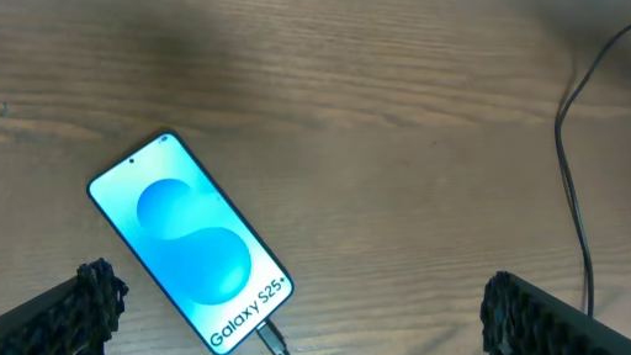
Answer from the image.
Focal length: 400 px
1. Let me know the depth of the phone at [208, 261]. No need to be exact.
0.29 m
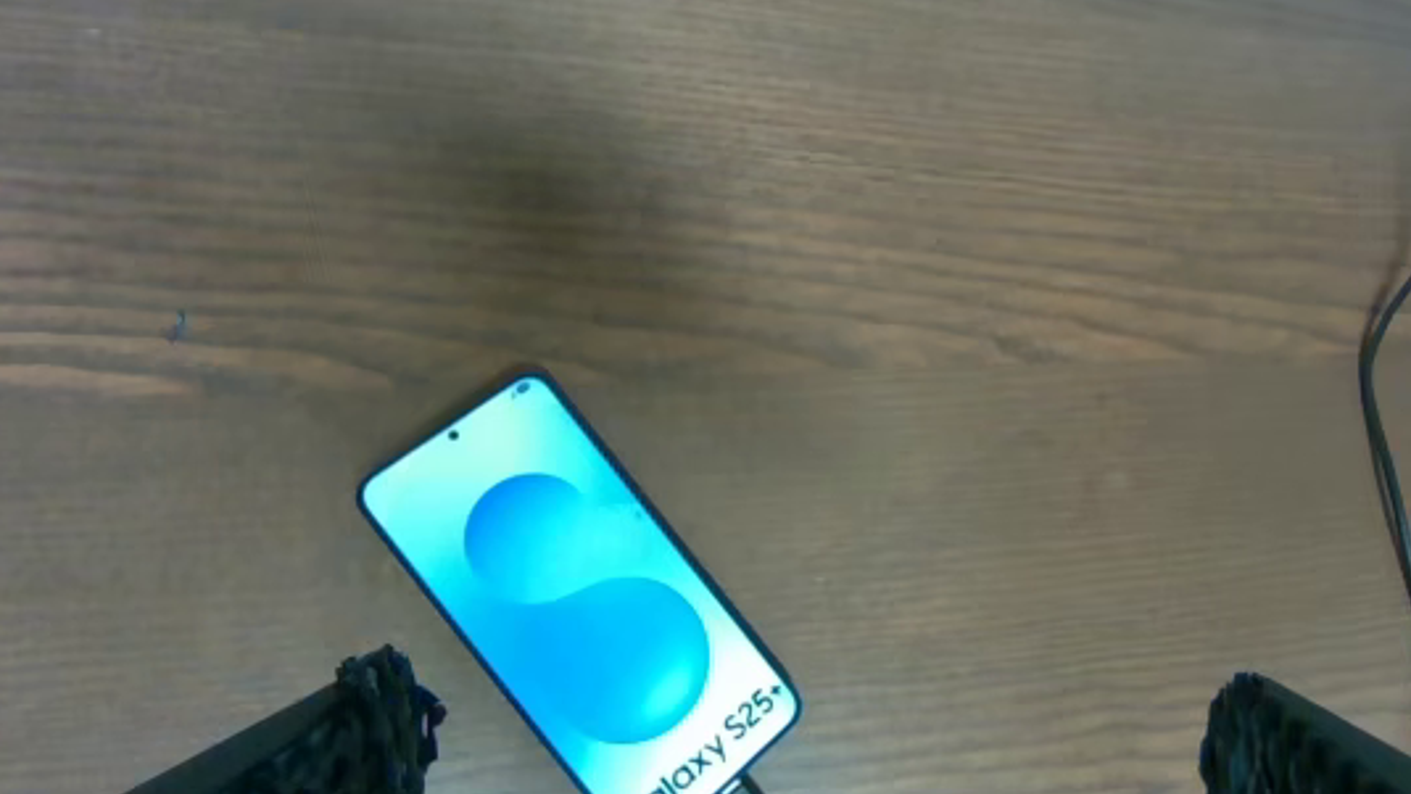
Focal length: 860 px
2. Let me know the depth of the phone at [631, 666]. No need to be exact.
0.29 m
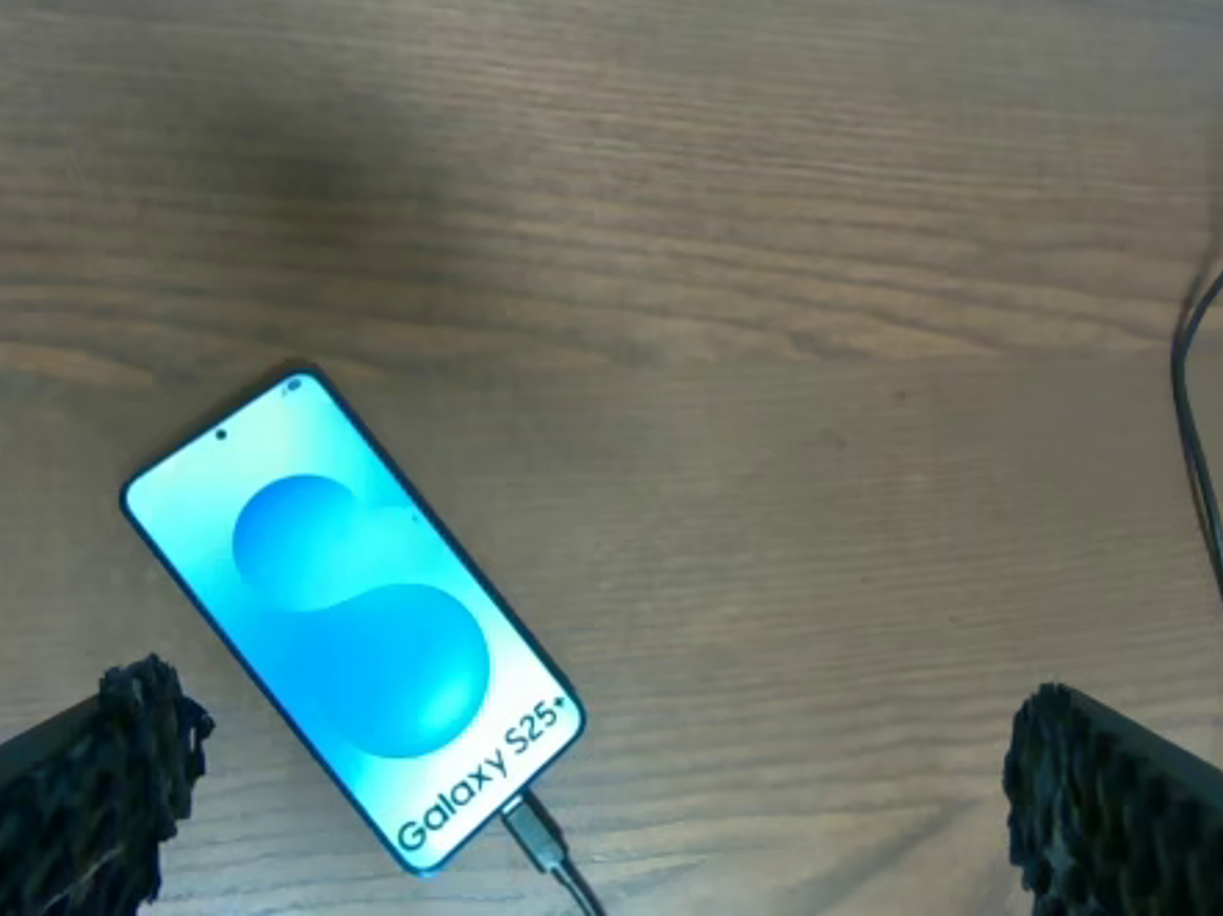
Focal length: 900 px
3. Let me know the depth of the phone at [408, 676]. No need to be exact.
0.29 m
